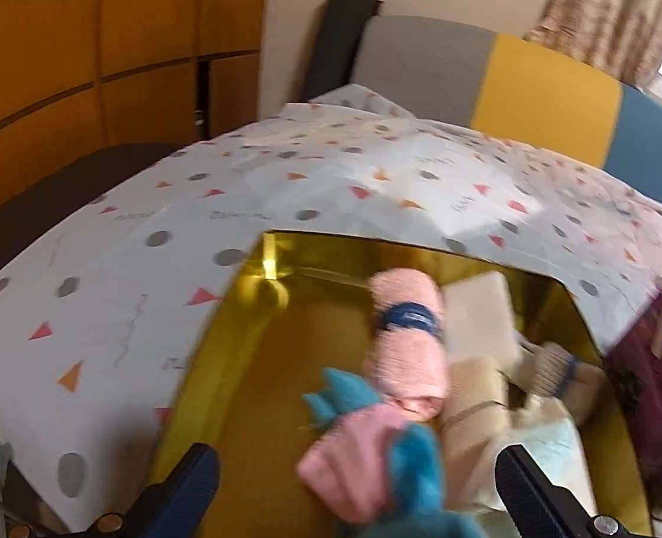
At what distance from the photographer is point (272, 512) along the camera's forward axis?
0.17 m

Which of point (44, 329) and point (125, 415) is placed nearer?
point (125, 415)

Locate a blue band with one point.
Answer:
(412, 318)

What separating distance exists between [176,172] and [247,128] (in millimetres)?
314

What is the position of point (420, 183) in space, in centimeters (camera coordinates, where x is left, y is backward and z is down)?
(-12.5, -50.7, -12.7)

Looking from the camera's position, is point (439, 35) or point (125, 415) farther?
point (439, 35)

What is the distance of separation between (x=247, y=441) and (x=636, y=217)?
2.813 ft

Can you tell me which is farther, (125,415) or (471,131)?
(471,131)

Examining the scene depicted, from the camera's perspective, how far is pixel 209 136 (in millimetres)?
1243

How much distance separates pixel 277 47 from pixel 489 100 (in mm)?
904

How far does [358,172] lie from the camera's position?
537 millimetres

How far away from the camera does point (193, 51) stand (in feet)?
3.30

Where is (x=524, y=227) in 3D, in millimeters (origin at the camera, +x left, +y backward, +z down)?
(-291, -499, -75)

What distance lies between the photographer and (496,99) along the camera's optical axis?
2.824 feet

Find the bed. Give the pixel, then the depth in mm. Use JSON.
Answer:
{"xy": [123, 261], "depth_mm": 359}

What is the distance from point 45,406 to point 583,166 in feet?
3.73

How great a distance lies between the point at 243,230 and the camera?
409 mm

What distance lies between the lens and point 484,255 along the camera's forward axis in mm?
410

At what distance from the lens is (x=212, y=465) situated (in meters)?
0.09
